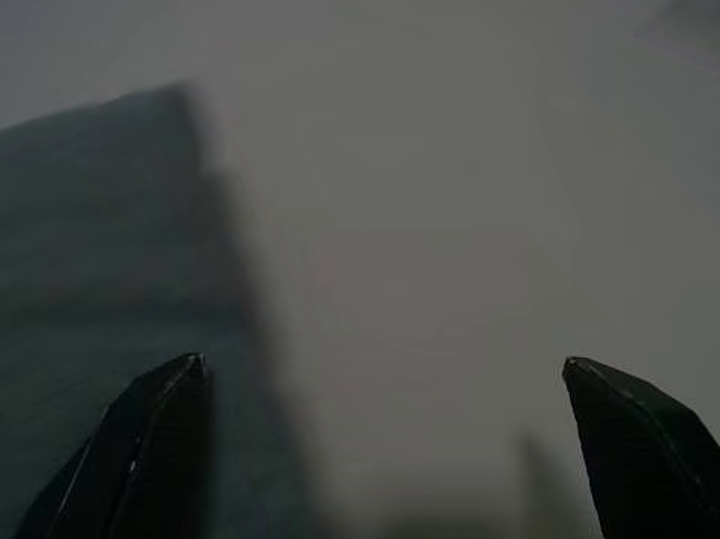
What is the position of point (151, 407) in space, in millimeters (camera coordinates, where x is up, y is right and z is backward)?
(-19, -28, -81)

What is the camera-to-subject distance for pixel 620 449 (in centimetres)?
9.2

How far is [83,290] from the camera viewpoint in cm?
12.2

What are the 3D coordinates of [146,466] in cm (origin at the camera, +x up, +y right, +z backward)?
(-2.6, -2.8, -7.7)

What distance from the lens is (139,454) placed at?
0.250 ft

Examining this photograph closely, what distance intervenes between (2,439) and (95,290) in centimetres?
3.7

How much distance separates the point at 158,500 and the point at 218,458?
0.098 ft

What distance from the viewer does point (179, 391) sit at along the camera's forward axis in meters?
0.088

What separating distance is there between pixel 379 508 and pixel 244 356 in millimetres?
43

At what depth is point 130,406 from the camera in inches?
3.22

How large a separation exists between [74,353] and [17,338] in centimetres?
1.1

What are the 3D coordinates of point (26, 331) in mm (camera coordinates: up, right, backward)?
(-11, -62, -111)

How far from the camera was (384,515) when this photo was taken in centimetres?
11.2

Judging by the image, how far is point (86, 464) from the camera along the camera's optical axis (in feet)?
0.235

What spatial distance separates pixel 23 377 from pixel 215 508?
0.041 m

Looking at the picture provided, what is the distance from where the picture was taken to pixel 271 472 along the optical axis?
11.1 cm

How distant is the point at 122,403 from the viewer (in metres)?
0.084
